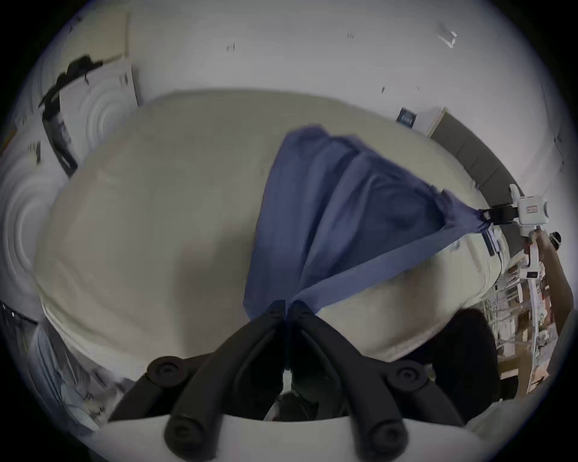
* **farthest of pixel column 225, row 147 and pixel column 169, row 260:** Pixel column 225, row 147
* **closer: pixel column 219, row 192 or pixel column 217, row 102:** Pixel column 219, row 192
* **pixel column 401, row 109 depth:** 0.879 m
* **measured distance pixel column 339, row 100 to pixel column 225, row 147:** 0.951 m
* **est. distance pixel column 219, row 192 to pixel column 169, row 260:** 0.127 m
